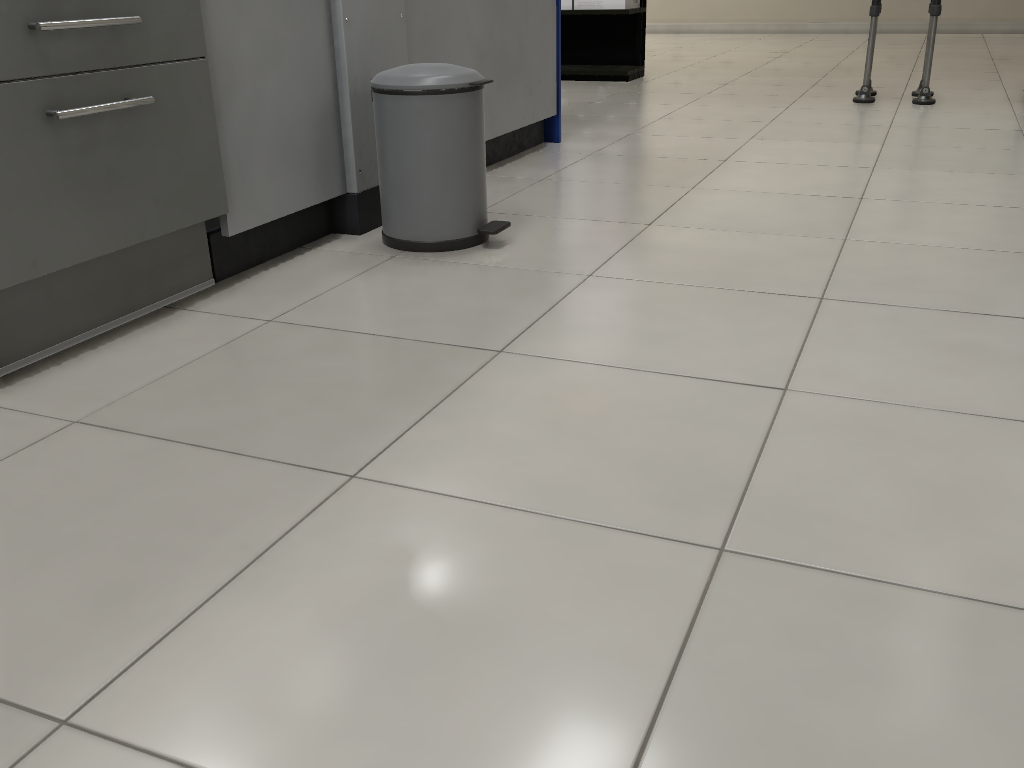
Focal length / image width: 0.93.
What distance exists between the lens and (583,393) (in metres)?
1.395

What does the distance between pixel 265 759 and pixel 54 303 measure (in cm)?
109.1

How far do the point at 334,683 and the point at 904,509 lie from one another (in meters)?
0.655

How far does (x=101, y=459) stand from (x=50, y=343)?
454mm

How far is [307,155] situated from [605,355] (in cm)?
93.3

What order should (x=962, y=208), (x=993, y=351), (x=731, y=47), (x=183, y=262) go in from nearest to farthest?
(x=993, y=351)
(x=183, y=262)
(x=962, y=208)
(x=731, y=47)

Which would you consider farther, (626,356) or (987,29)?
(987,29)

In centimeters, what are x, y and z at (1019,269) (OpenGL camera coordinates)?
(101.5, 22.9, -191.5)

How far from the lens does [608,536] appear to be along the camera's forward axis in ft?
3.406

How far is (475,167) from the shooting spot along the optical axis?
6.901 feet

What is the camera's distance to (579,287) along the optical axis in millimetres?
1868

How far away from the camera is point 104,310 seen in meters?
1.682

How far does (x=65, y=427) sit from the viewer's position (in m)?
1.329

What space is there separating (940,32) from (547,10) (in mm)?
6864

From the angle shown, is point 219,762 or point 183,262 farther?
point 183,262

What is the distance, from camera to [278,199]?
6.611 feet

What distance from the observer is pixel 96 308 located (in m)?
1.665

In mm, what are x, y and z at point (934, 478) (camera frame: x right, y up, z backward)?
(503, -113, -1140)

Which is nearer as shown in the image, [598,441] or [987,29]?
[598,441]

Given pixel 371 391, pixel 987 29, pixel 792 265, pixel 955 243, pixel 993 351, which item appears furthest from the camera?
pixel 987 29

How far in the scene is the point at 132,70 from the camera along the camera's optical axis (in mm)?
1584

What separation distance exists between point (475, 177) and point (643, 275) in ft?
1.495

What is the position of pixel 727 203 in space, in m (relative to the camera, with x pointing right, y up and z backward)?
(0.566, 0.474, -2.516)
